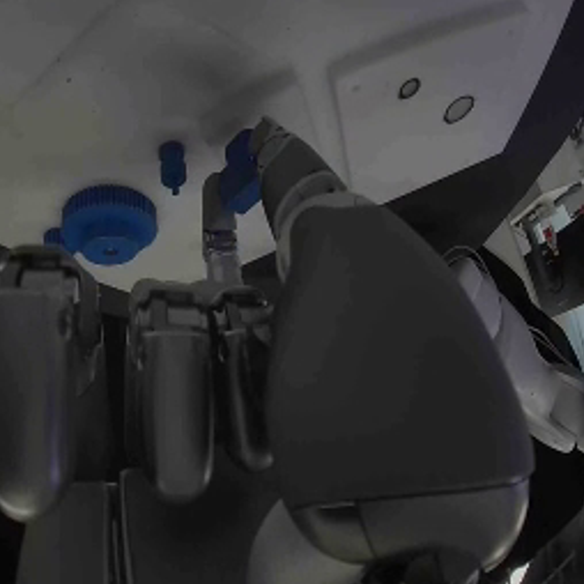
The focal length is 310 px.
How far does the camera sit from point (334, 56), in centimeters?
About 12.1 cm from the camera.

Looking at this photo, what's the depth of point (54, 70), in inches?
That's 3.2 in.

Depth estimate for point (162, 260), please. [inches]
Maybe 9.6 in.

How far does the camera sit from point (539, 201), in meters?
Roughly 1.213 m.

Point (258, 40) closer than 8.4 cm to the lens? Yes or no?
No

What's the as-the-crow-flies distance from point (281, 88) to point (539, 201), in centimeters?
Roughly 165.8 cm in a straight line.

